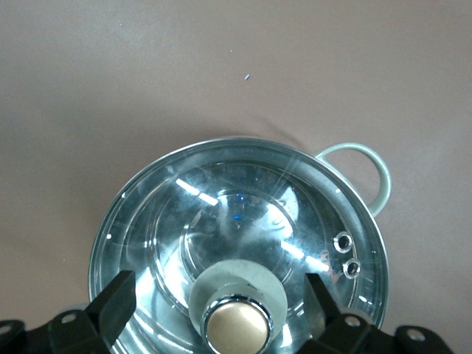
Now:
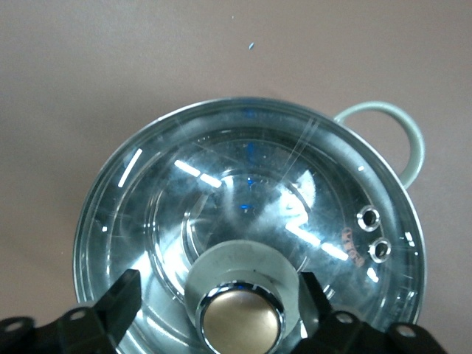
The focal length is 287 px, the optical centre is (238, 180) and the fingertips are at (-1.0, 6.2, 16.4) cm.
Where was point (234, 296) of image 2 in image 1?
[232, 306]
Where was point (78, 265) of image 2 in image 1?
[93, 275]
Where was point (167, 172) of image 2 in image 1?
[169, 189]
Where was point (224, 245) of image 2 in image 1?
[223, 263]
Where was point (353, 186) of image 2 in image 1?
[332, 212]
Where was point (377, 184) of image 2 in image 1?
[352, 212]
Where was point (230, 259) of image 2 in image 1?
[228, 275]
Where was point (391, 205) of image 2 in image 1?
[362, 229]
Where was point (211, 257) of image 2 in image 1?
[212, 273]
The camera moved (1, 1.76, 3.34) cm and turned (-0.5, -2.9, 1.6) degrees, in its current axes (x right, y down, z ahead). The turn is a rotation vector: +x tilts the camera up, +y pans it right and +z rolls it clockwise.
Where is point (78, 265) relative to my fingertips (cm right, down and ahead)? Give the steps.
In image 1: (93, 275)
Lens distortion: small
Corrected for the turn = (93, 275) rotated by (0.5, 2.9, -1.6) degrees = (114, 274)
Disparity in x = 114 − 78 = 36 px
Pixels from centre = 114 − 238 = -124 px
Depth = (focal length × move right − pixels from centre × move ahead) ÷ disparity = (287 × 1 − (-124) × 3.34) ÷ 36 = (287 − (-414.16)) ÷ 36 = 701.16 ÷ 36 = 19.5 cm
Right of the camera = (x − centre x) × depth ÷ focal length = (78 − 238) × 19.5 ÷ 287 = -10.9 cm
Down from the camera = (y − centre y) × depth ÷ focal length = (265 − 180) × 19.5 ÷ 287 = 5.8 cm
Offset = (right, down, depth) − fingertips = (-10.9, 5.8, 19.5) − (-1.0, 6.2, 16.4) = (-9.9, -0.4, 3.1) cm
Between the fingers? no
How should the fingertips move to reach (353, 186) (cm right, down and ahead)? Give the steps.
In image 1: (332, 212)
Lens distortion: small
Corrected for the turn = (332, 212) rotated by (0.5, 2.9, -1.6) degrees = (349, 207)
Disparity in y = 207 − 186 = 21 px
Pixels from centre = 207 − 180 = 27 px
Depth = (focal length × move down − pixels from centre × move ahead) ÷ disparity = (287 × 1.76 − 27 × 3.34) ÷ 21 = (505.12 − 90.18) ÷ 21 = 414.94 ÷ 21 = 19.8 cm
Right of the camera = (x − centre x) × depth ÷ focal length = (353 − 238) × 19.8 ÷ 287 = 7.9 cm
Down from the camera = (y − centre y) × depth ÷ focal length = (186 − 180) × 19.8 ÷ 287 = 0.4 cm
Offset = (right, down, depth) − fingertips = (7.9, 0.4, 19.8) − (-1.0, 6.2, 16.4) = (8.9, -5.8, 3.4) cm
Between the fingers? no
